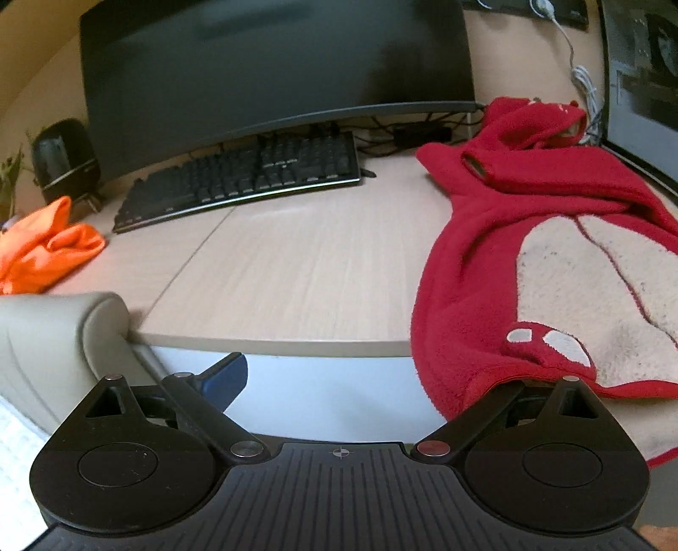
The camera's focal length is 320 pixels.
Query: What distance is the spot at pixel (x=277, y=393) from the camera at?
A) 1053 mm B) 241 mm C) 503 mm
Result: B
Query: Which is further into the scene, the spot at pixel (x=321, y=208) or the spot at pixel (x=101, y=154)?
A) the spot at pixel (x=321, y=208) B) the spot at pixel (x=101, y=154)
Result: B
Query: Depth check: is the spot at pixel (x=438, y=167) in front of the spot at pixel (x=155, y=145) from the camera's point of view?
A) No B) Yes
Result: B
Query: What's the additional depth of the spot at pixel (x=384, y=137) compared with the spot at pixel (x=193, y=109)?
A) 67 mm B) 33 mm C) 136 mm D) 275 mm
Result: C
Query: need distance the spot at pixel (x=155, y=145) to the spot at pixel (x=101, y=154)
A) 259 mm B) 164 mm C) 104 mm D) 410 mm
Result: B
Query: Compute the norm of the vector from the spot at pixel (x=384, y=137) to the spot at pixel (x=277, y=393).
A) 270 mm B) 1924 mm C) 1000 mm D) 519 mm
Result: D
